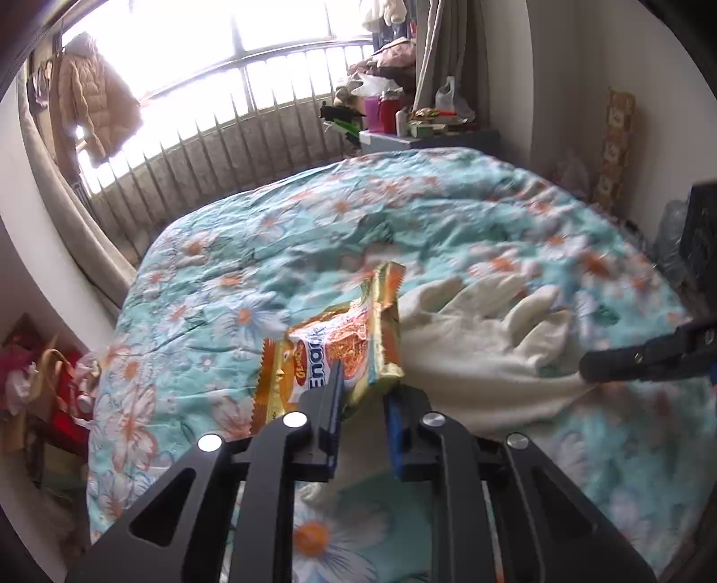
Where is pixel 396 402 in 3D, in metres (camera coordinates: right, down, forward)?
(0.012, 0.032, 0.086)

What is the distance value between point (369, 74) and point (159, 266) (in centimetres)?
154.2

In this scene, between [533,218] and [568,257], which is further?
[533,218]

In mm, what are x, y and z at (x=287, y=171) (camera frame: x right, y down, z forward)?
(-564, -1049, 1948)

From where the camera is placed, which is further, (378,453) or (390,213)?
(390,213)

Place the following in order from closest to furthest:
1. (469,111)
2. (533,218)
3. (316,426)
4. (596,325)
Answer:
(316,426)
(596,325)
(533,218)
(469,111)

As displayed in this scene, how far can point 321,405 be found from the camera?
0.272ft

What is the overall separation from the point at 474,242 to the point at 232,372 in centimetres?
22.6

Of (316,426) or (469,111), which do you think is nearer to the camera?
(316,426)

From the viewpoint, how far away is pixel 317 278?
0.226 metres

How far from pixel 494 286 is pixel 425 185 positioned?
175 mm

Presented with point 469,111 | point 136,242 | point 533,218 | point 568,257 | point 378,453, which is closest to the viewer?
point 378,453

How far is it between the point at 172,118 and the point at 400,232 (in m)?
2.159

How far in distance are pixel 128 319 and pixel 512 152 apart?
5.157 feet

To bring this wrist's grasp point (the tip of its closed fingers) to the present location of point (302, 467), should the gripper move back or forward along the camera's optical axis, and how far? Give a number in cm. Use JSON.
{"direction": "back", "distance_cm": 6.9}

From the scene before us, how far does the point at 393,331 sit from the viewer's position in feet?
0.337

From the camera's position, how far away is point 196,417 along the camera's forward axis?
0.145m

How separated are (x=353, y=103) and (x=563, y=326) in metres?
1.635

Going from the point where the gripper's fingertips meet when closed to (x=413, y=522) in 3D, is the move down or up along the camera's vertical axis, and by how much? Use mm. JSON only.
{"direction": "down", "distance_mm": 68}

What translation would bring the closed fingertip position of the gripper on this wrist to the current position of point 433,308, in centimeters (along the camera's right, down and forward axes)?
(4.7, -3.2, 3.8)

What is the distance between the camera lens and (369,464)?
0.120 metres

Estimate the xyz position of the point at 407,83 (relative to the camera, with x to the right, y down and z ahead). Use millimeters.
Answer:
(267, -1232, 1162)

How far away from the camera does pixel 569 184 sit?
3.530 ft

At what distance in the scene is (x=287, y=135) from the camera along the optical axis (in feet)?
5.758

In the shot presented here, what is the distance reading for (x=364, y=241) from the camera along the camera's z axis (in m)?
0.246

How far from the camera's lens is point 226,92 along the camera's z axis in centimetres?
136.7

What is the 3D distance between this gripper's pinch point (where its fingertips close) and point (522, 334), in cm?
10.4
